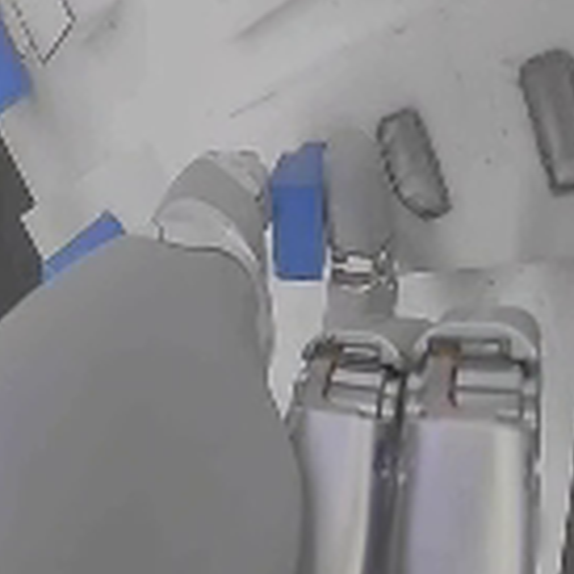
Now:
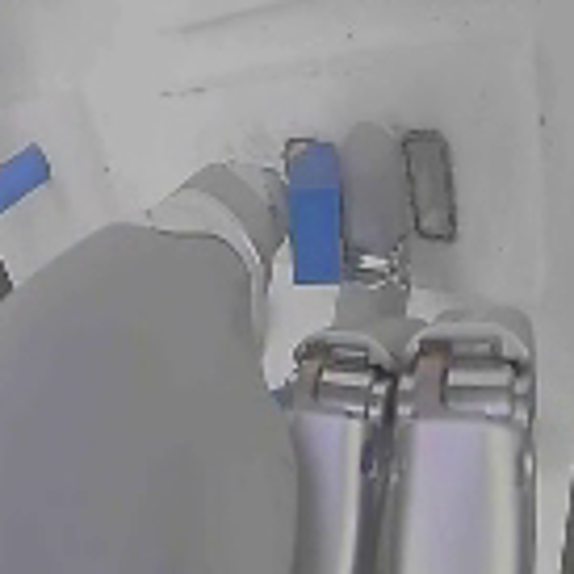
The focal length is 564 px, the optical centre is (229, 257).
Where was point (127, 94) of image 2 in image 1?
[198, 130]
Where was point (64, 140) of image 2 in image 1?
[138, 199]
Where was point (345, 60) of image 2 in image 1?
[436, 6]
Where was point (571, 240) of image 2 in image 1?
out of view
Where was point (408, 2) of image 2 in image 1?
out of view
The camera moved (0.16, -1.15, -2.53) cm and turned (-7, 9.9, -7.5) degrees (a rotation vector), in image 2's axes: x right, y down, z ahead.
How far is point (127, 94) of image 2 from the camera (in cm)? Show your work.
Same point in image 1: (198, 130)
Lens distortion: too large to triangulate
Estimated depth ≈ 20.6 cm
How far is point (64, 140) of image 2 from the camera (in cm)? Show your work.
Same point in image 1: (138, 199)
Lens distortion: too large to triangulate
Estimated depth ≈ 23.1 cm
